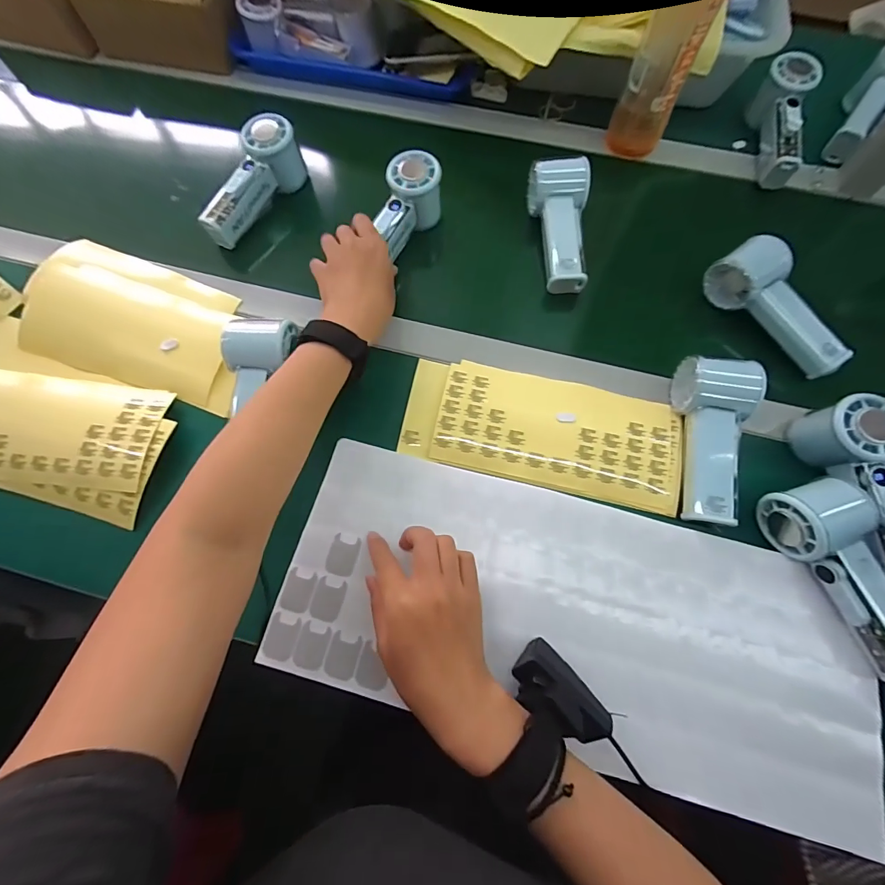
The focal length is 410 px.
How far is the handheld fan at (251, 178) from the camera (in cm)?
47.3
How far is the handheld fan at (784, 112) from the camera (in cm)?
50.2
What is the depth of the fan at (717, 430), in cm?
37.7
